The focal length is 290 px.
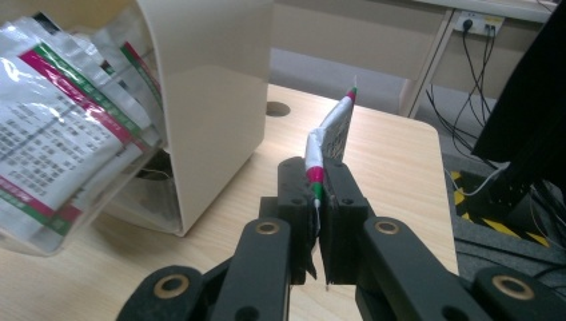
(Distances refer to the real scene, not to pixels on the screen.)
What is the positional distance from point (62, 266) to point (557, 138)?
1486 millimetres

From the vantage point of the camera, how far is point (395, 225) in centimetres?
7.3

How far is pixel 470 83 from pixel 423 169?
1341 millimetres

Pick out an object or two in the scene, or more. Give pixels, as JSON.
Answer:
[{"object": "sachet", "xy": [331, 137]}]

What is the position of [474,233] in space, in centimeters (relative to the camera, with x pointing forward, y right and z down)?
(118.1, 79.2, 29.5)

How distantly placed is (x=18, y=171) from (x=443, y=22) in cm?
159.4

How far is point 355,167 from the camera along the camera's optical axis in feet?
1.169

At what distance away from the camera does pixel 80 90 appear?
137 mm

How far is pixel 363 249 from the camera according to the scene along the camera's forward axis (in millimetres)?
71

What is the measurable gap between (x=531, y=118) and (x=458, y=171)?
0.424m

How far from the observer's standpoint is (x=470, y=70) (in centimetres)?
138.0

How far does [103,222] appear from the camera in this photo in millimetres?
257

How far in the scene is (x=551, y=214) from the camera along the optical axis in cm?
122.7

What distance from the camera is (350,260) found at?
0.079 meters

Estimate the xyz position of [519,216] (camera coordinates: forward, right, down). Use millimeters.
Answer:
(1247, 1034, 236)

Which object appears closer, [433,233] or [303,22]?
[433,233]

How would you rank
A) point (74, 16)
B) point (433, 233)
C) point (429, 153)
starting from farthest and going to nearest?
point (429, 153), point (433, 233), point (74, 16)

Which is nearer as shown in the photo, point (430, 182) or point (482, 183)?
point (430, 182)
